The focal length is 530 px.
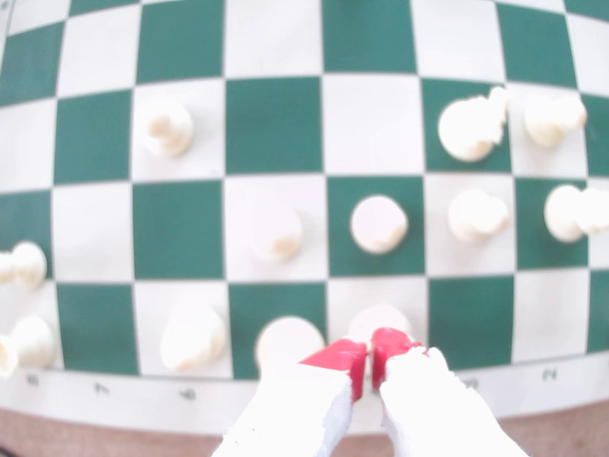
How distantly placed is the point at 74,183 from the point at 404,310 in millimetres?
140

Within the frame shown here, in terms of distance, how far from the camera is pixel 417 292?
0.636 feet

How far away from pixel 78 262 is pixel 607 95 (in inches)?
9.49

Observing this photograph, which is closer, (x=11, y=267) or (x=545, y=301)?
(x=11, y=267)

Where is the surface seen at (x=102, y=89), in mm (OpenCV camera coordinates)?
(-83, -57, 192)

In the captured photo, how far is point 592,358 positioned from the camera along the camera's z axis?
0.638 ft

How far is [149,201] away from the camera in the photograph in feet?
0.63

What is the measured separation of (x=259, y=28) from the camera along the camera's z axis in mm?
192

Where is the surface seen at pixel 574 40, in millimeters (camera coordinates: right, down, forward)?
(121, -87, 193)

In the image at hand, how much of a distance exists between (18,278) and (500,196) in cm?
19.5

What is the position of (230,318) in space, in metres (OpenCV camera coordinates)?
(-0.028, 0.034, 0.193)

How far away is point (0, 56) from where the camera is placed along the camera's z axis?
0.626ft

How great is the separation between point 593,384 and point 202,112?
0.20m

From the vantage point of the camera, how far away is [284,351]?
18.7 cm

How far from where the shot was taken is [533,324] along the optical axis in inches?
7.65

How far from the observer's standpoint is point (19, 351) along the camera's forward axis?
0.16 meters

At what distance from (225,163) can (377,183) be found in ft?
0.19

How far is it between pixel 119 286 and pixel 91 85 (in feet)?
0.27

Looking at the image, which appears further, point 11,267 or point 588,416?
point 588,416

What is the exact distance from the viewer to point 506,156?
0.19m
